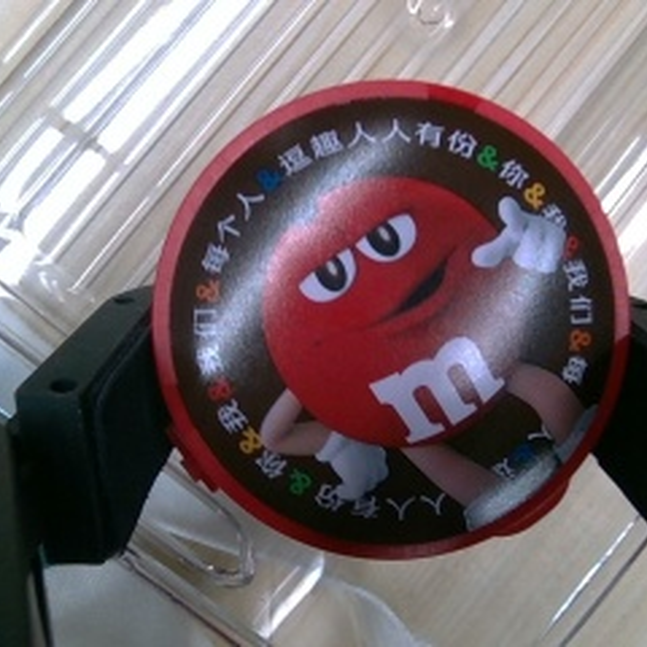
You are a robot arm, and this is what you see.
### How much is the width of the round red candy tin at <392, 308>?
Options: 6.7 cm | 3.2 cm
6.7 cm

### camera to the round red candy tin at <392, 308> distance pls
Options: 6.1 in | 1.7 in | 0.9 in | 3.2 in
3.2 in

